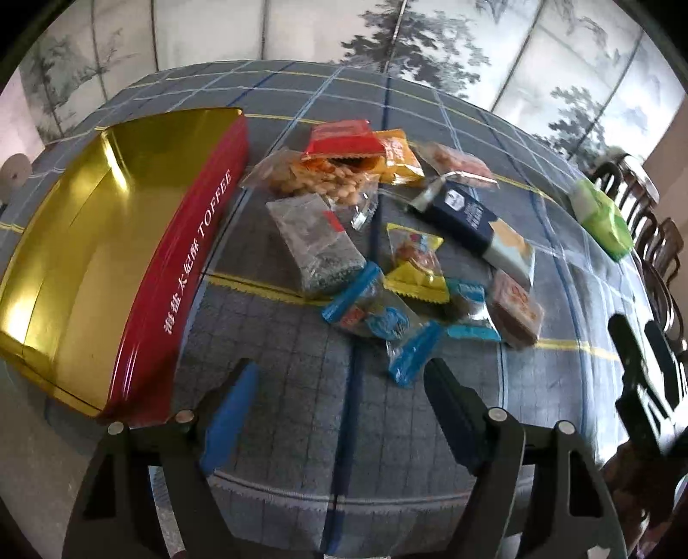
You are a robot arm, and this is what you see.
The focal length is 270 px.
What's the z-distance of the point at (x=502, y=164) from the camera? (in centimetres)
Approximately 30 centimetres.
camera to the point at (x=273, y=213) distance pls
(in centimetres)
I'd say 15 centimetres.
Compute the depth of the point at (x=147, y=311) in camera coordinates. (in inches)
Its depth is about 4 inches.
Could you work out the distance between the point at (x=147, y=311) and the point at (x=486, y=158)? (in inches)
Approximately 16 inches.
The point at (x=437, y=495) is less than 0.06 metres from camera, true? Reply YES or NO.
NO
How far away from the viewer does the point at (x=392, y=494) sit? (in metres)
Maybe 0.11 metres.
